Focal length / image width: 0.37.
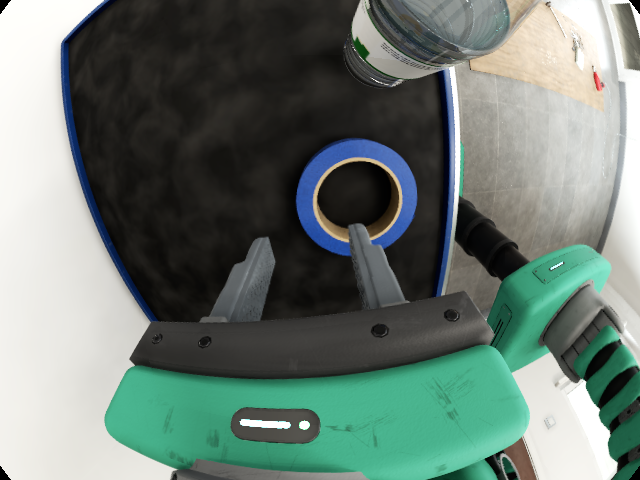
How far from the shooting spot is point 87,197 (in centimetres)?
20.7

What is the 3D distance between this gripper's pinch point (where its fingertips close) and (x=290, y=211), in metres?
0.09

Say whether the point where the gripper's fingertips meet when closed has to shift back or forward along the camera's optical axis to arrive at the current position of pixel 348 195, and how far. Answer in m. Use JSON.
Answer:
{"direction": "forward", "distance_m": 0.078}

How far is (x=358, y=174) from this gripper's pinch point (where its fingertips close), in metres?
0.10

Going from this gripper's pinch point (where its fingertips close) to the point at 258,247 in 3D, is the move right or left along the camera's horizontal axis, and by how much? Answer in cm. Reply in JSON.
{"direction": "left", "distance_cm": 3.0}

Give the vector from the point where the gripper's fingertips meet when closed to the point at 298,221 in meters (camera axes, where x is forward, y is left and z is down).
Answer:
(0.090, 0.016, -0.022)

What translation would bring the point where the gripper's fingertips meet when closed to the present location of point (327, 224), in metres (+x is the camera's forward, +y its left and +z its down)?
(0.077, -0.014, -0.018)

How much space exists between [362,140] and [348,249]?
0.10 m

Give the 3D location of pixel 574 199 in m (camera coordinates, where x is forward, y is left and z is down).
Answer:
(1.185, -2.254, -0.359)

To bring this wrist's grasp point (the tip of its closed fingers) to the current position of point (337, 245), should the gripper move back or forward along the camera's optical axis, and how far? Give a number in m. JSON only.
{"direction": "forward", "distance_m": 0.076}

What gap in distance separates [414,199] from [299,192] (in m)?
0.11

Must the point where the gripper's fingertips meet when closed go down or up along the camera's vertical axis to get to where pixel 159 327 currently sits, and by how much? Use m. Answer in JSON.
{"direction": "down", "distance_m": 0.028}

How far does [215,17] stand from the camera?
0.451 ft

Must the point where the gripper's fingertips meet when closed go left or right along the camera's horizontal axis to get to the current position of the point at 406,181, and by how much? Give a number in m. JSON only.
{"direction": "right", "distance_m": 0.084}

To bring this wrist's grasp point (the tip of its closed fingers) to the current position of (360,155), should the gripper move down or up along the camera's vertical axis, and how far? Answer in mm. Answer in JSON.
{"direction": "up", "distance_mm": 74}

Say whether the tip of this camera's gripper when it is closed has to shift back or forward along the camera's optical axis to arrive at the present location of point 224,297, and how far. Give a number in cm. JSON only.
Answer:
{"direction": "back", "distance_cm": 5.4}

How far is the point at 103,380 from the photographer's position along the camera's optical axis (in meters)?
0.18

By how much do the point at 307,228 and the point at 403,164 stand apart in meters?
0.10

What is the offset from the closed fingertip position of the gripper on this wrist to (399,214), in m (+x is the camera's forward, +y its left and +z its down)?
(0.061, -0.081, -0.027)

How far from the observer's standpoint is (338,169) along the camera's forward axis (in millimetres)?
218
